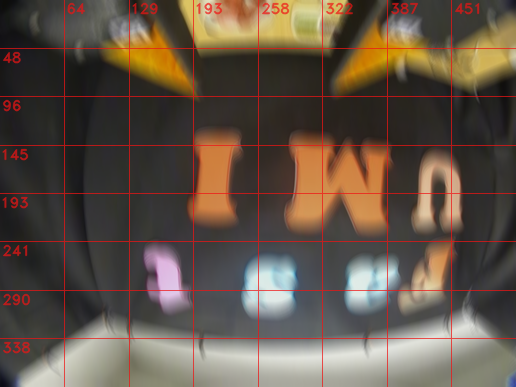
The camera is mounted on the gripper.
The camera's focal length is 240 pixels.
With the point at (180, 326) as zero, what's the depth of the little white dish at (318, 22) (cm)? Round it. -38 cm
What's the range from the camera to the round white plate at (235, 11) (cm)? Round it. 43 cm
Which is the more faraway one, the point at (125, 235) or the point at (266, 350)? the point at (266, 350)
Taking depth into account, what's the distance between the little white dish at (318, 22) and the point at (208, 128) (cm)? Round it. 52 cm
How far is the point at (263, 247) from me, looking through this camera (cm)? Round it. 80 cm
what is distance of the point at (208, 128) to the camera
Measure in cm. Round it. 75 cm
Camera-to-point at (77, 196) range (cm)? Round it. 75 cm
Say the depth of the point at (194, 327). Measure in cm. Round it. 86 cm
